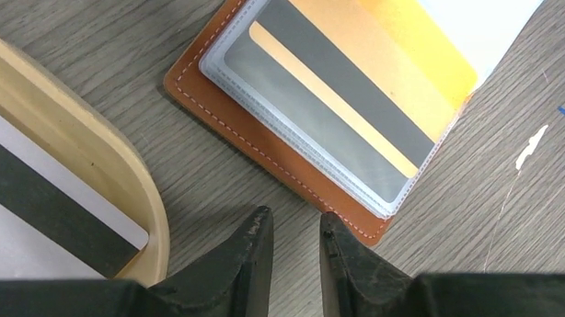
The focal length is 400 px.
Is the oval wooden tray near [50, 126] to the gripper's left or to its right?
Left.
